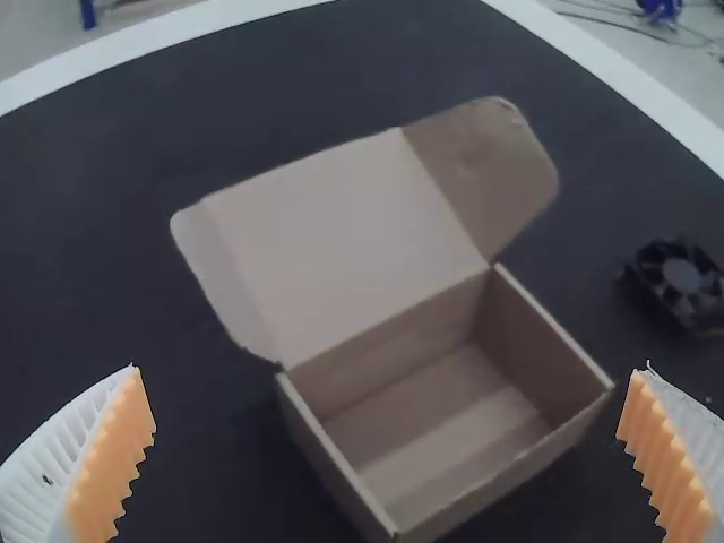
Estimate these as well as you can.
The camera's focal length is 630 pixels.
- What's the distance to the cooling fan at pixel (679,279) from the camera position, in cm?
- Roughly 52.6 centimeters.
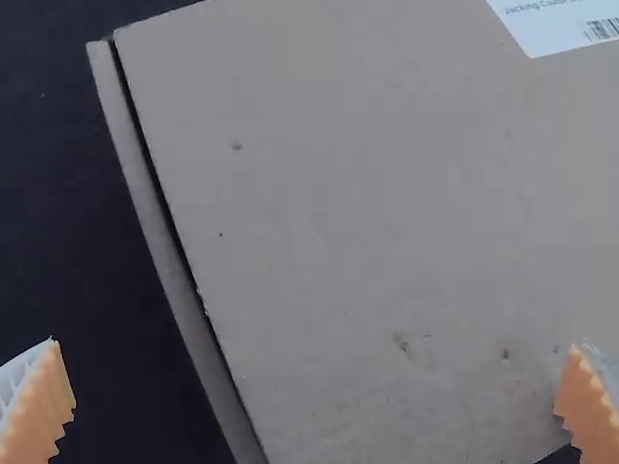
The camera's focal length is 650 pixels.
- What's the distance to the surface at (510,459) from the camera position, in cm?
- Roughly 12.6 centimeters.
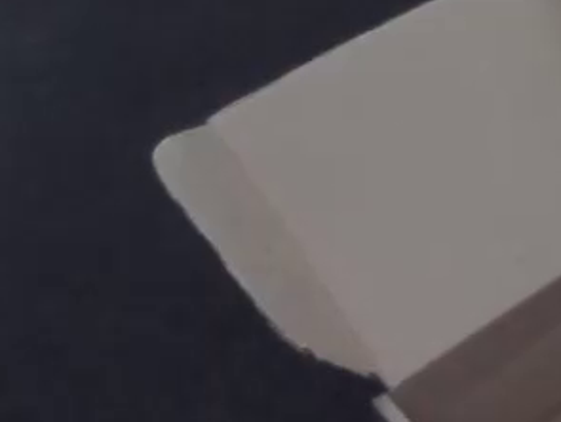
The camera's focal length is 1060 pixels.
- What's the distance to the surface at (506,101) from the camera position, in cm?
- Roughly 41.0 centimeters.
